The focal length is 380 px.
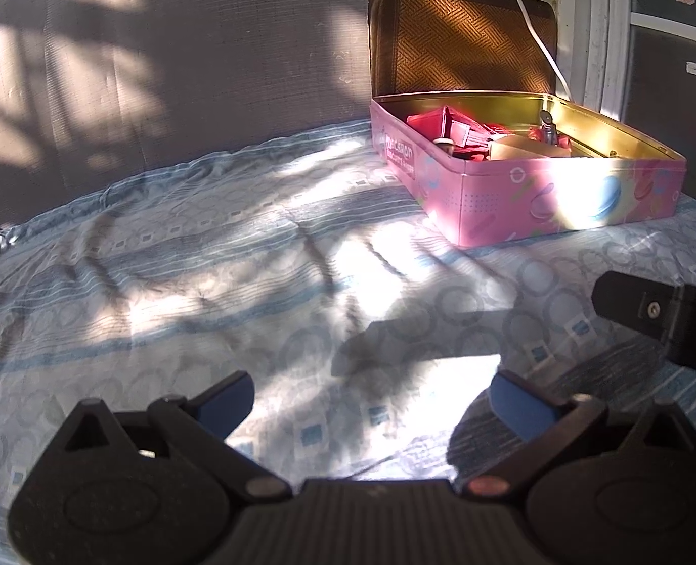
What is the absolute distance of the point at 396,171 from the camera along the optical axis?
403 mm

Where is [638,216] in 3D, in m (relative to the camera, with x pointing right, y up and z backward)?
(0.287, 0.068, -0.290)

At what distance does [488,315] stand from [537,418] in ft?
0.431

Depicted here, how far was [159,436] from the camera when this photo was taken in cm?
7.9

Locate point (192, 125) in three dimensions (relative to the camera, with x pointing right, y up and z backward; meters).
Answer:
(-0.219, 0.216, -0.460)

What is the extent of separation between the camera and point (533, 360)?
0.189 meters

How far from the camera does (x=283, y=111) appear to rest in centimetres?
48.8

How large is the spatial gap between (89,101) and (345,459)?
534 mm

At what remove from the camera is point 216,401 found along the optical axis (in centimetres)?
10.5

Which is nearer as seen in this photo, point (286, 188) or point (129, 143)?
point (286, 188)

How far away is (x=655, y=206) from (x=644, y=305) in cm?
29.4

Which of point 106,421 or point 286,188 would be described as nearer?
point 106,421

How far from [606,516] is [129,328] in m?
0.283

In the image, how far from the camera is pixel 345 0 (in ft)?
1.346

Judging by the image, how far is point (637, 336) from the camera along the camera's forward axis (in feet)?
0.610

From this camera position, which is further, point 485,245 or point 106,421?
point 485,245

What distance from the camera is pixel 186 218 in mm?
377
